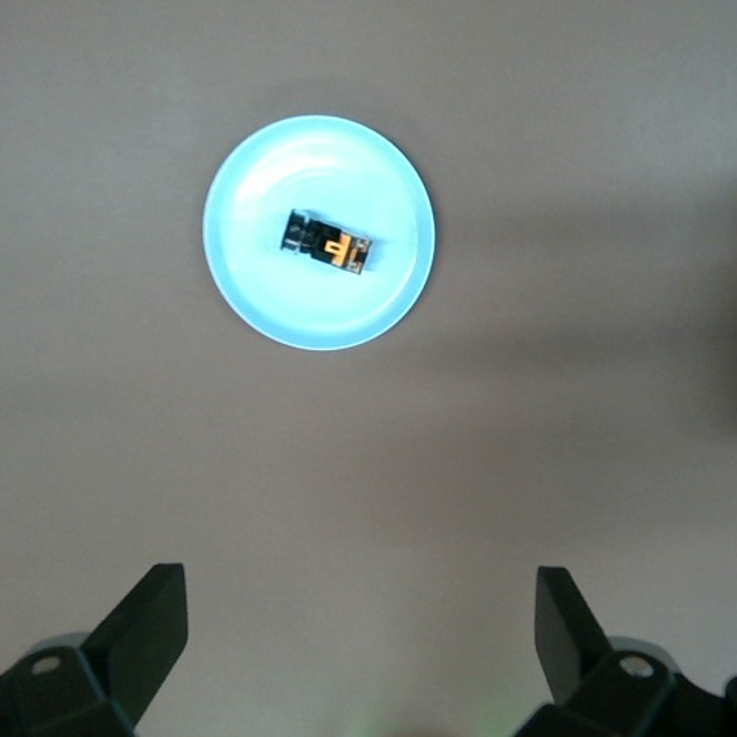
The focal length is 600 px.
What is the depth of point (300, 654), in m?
0.622
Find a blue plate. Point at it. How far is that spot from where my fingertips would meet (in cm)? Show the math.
Where the fingertips would meet: pixel (360, 600), depth ≈ 16.4 cm
Blue plate: pixel (326, 168), depth ≈ 47.4 cm
Forward = object depth − fingertip depth = 47.4 − 16.4 = 31.0 cm
Right of the fingertips ≈ -4.7 cm
Down from the fingertips ≈ -22.7 cm
Straight-line distance = √(forward² + right² + down²) = √(31.0² + (-4.7)² + (-22.7)²) = 38.7 cm
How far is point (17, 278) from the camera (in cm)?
50.1
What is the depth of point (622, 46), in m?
0.459
